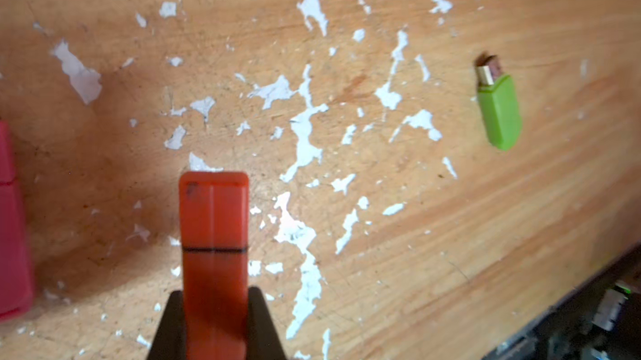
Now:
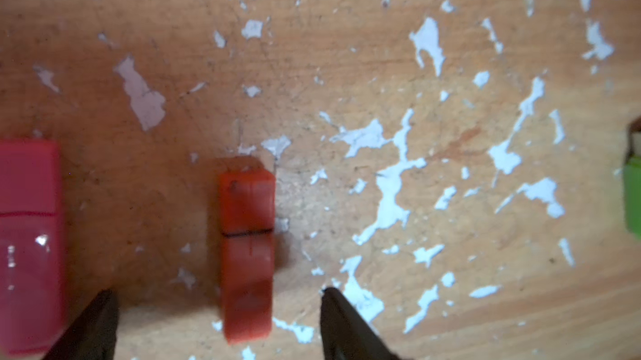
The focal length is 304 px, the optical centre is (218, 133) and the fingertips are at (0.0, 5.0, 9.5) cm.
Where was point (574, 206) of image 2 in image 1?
[448, 130]
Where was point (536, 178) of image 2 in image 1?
[415, 111]
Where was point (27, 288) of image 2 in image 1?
out of view
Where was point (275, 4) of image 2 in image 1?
out of view
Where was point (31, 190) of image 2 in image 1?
out of view
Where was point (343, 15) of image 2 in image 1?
out of view
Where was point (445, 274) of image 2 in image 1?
[360, 198]
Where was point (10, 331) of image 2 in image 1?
out of view
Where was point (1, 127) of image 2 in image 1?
out of view
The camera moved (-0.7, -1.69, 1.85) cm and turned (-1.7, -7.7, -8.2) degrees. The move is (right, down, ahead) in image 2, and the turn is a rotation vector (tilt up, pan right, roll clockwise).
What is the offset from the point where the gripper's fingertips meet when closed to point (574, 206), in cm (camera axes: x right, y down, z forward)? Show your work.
Match in image 1: (448, 130)
Lens distortion: small
Corrected for the turn = (448, 130) rotated by (1.7, 7.7, 8.2) degrees = (518, 160)
Shift in x = 518 − 574 = -56 px
Pixels from centre = 518 − 218 = 300 px
Depth = (focal length × move right − pixels from centre × move ahead) ÷ shift = (304 × (-0.7) − 300 × 1.85) ÷ (-56) = (-212.8 − 555) ÷ (-56) = -767.8 ÷ (-56) = 13.7 cm
Right of the camera ≈ 16.1 cm
Down from the camera ≈ 3.1 cm
From the fingertips = (right, down, depth) − fingertips = (16.1, 3.1, 13.7) − (0.0, 5.0, 9.5) = (16.1, -1.9, 4.2) cm
Is that point where the fingertips would close? no
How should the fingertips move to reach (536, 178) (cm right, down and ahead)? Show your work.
Match in image 1: (415, 111)
Lens distortion: small
Corrected for the turn = (415, 111) rotated by (1.7, 7.7, 8.2) degrees = (481, 134)
Shift in x = 481 − 536 = -55 px
Pixels from centre = 481 − 218 = 263 px
Depth = (focal length × move right − pixels from centre × move ahead) ÷ shift = (304 × (-0.7) − 263 × 1.85) ÷ (-55) = (-212.8 − 486.55) ÷ (-55) = -699.35 ÷ (-55) = 12.7 cm
Right of the camera = (x − centre x) × depth ÷ focal length = (536 − 218) × 12.7 ÷ 304 = 13.3 cm
Down from the camera = (y − centre y) × depth ÷ focal length = (178 − 133) × 12.7 ÷ 304 = 1.9 cm
From the fingertips = (right, down, depth) − fingertips = (13.3, 1.9, 12.7) − (0.0, 5.0, 9.5) = (13.3, -3.1, 3.2) cm
Is that point where the fingertips would close? no
